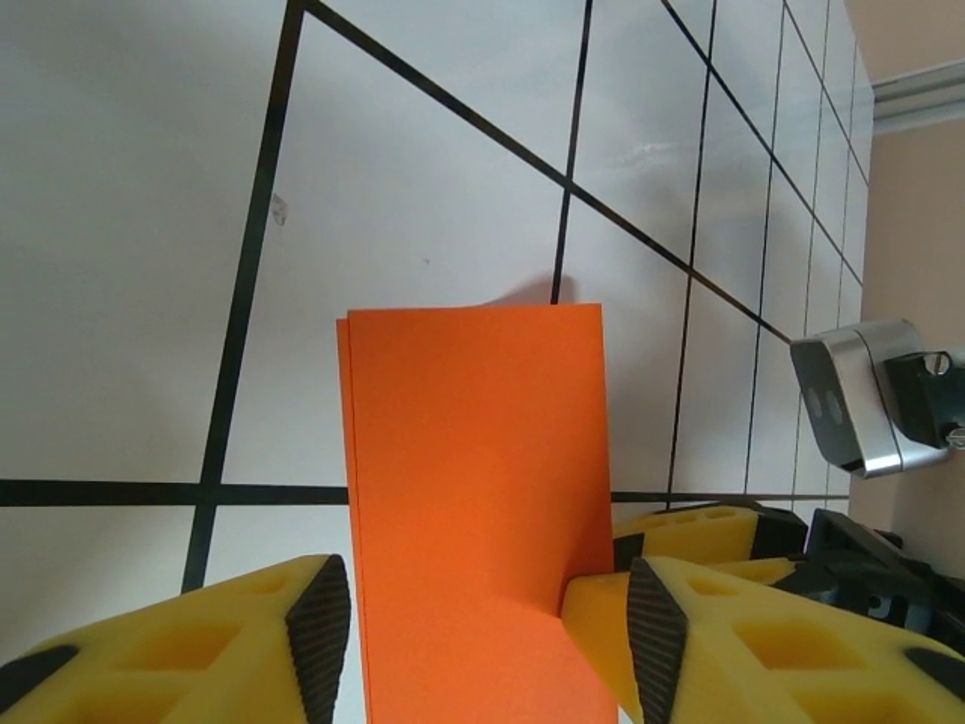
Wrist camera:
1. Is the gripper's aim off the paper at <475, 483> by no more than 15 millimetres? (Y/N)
N
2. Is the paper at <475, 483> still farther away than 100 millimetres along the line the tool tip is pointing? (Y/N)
N
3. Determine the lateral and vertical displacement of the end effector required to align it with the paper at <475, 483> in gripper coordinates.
left by 3 millimetres, then down by 26 millimetres
